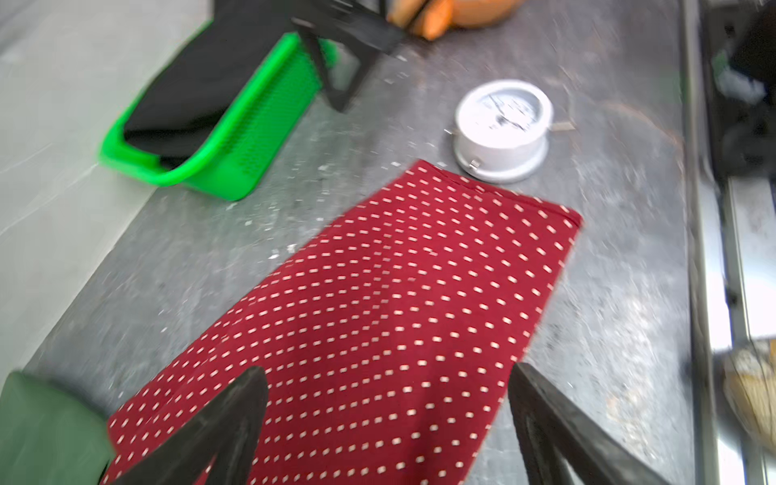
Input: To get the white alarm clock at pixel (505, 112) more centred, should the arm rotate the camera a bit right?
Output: yes
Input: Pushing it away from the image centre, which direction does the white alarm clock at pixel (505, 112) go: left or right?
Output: right
